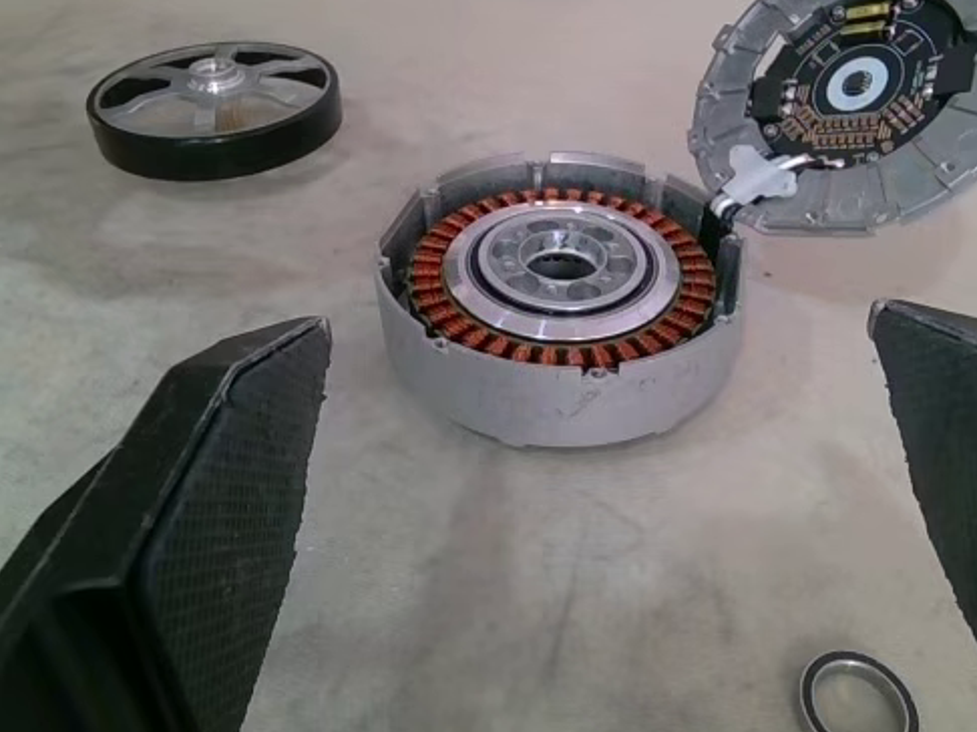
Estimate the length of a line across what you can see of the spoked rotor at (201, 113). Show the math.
Physical span ≈ 8.3 cm
Endpoints: (90, 127), (338, 96)
Span in pixels = sqrt((338 - 90)^2 + (127 - 96)^2) = 250 px
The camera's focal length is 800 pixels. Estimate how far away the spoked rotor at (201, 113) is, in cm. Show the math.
Depth = focal length * physical span / span in pixels = 800 * 8.3 / 250 = 26.6 cm
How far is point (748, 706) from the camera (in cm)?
12.7
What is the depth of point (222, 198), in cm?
25.8
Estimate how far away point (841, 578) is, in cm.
14.7
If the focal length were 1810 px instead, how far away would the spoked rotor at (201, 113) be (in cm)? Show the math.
Depth = focal length * physical span / span in pixels = 1810 * 8.3 / 250 = 60.1 cm
